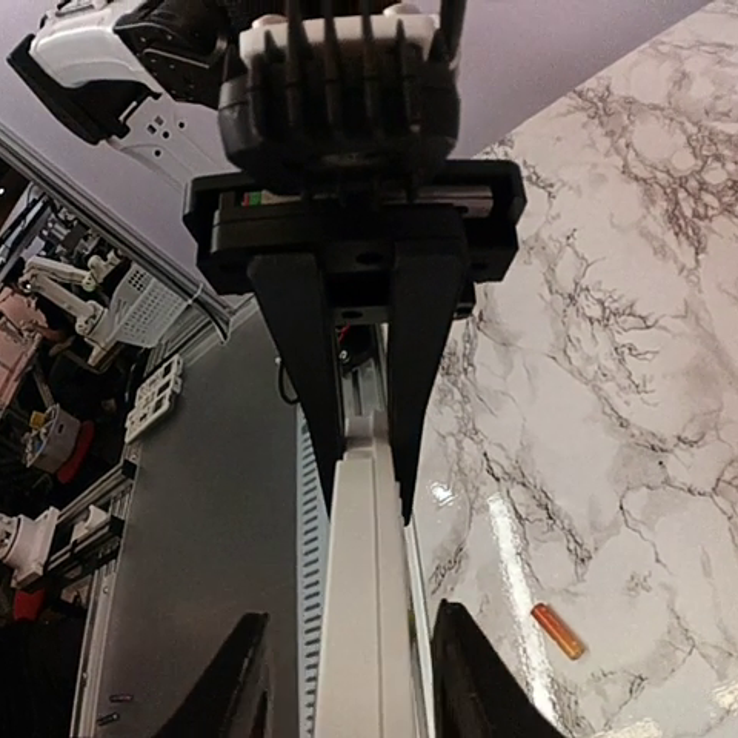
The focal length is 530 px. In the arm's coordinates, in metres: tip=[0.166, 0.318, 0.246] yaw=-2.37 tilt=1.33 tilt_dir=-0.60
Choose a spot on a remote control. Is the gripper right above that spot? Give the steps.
Remote control: pixel (363, 615)
Where the gripper would land: (353, 630)
Error right in the image ≈ 0.008 m
Error up in the image ≈ 0.000 m
Image right, in the arm's axes = (cos(yaw), sin(yaw)) = (cos(-2.37), sin(-2.37)) = (-0.717, -0.697)
Image up, in the arm's axes = (-sin(yaw), cos(yaw)) = (0.697, -0.717)
Move = error right × image right + error up × image up = 0.008 × (-0.717, -0.697) + 0.000 × (0.697, -0.717) = (-0.006, -0.006) m
Target = tip + move = (0.166, 0.318) + (-0.006, -0.006) = (0.160, 0.312) m
Length of the move = √((-0.006)² + (-0.006)²) = 0.008 m
Lined up (within 0.02 m)? 0.008 < 0.02, so yes
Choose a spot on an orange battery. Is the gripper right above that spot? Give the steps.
Orange battery: pixel (554, 631)
Where the gripper would land: (353, 630)
Error right in the image ≈ -0.029 m, after correcting for the viewing angle (in raw pixels, the point is right of the landing spot)
Error up in the image ≈ 0.052 m
Image right, in the arm's axes = (cos(yaw), sin(yaw)) = (cos(-2.37), sin(-2.37)) = (-0.717, -0.697)
Image up, in the arm's axes = (-sin(yaw), cos(yaw)) = (0.697, -0.717)
Move = error right × image right + error up × image up = -0.029 × (-0.717, -0.697) + 0.052 × (0.697, -0.717) = (0.057, -0.017) m
Target = tip + move = (0.166, 0.318) + (0.057, -0.017) = (0.223, 0.301) m
Length of the move = √(0.057² + (-0.017)²) = 0.059 m
Lined up (within 0.02 m)? 0.059 ≥ 0.02, so no
